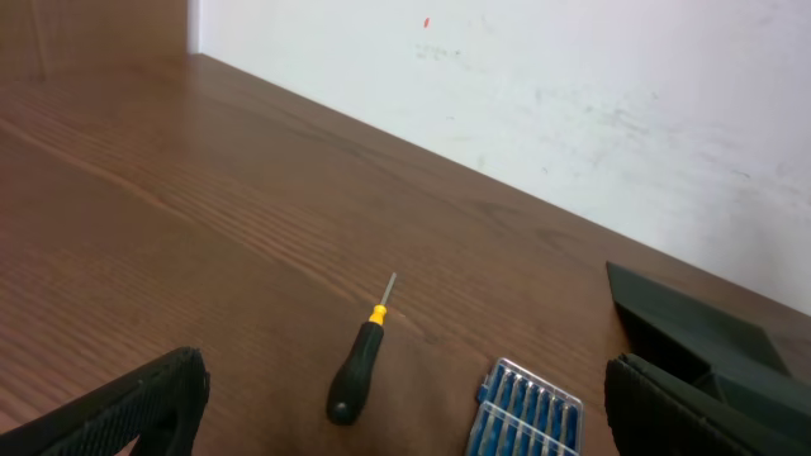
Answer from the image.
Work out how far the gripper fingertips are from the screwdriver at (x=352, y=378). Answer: The fingertips are 178 mm from the screwdriver at (x=352, y=378).
